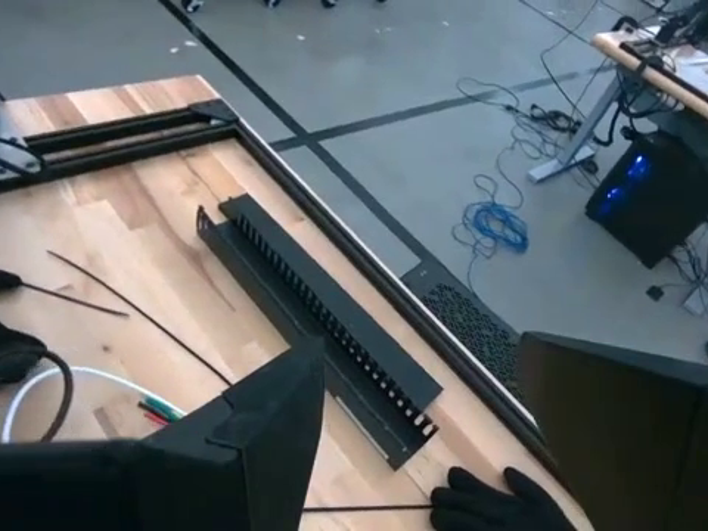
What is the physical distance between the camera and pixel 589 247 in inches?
89.21

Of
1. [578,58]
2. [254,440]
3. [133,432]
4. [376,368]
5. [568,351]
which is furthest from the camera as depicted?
[578,58]

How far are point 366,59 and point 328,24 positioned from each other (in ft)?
1.439

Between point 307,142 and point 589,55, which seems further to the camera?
point 589,55

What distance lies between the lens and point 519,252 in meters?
2.110

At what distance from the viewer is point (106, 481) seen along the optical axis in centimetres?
3.7

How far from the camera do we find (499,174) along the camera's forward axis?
248.1 centimetres

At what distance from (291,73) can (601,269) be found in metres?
1.897

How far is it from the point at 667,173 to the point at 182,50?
2.469m

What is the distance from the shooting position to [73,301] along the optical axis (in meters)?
0.545

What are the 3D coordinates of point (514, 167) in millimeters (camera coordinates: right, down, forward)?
(878, -536, 2561)

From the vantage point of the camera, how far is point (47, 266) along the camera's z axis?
0.565 meters

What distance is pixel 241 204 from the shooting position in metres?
0.687

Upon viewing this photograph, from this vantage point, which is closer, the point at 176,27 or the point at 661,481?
the point at 661,481

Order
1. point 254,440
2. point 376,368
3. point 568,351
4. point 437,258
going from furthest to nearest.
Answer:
point 437,258 > point 376,368 > point 568,351 > point 254,440

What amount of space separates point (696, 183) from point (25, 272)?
2485 millimetres

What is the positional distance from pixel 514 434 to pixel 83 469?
0.608m

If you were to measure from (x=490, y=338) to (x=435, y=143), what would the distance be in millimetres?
1719

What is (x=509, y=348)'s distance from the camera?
0.995 meters

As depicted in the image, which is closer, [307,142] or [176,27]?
[307,142]

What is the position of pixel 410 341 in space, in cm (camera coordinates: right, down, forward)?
(7.5, 10.0, 62.3)

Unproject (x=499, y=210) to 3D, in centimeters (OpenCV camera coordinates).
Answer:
(70.6, -26.7, 227.2)

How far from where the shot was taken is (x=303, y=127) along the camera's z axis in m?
2.312
